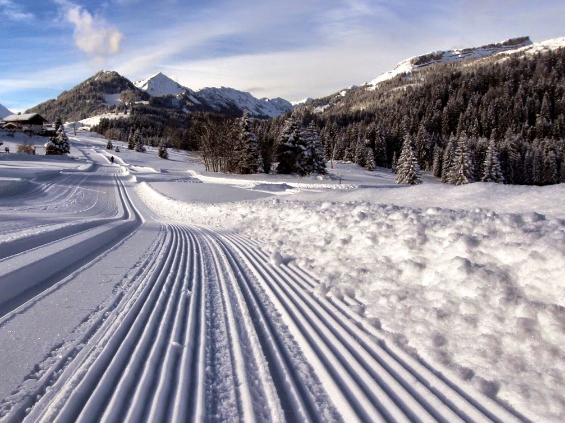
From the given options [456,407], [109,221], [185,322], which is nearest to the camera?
[456,407]

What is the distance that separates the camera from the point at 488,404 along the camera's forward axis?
10.4 feet

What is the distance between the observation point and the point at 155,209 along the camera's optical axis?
21649 millimetres

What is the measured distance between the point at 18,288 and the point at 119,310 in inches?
66.0

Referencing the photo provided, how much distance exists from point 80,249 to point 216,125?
44286mm

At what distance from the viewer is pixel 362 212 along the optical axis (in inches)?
328

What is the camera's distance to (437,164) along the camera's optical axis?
8260 centimetres

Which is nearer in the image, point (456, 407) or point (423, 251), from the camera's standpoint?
point (456, 407)

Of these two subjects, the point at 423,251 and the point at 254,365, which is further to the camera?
the point at 423,251

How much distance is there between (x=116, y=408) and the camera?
8.86 feet

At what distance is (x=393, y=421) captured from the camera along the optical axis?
2.90m

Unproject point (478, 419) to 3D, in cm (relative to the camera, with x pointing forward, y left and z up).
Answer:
(296, -131, -142)

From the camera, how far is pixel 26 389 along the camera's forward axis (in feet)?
9.19

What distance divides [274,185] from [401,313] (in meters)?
27.9

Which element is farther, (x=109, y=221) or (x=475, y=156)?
(x=475, y=156)

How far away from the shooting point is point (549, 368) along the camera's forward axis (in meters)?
3.37

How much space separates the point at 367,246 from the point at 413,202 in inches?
184

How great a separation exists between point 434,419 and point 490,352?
1.10 meters

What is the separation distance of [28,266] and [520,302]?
251 inches

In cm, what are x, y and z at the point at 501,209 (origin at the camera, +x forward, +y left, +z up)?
(736, -373, 6)

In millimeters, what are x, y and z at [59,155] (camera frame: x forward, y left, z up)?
(60902, 36756, 9215)

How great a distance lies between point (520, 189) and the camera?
339 inches

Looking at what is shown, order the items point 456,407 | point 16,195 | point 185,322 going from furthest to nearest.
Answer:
point 16,195, point 185,322, point 456,407
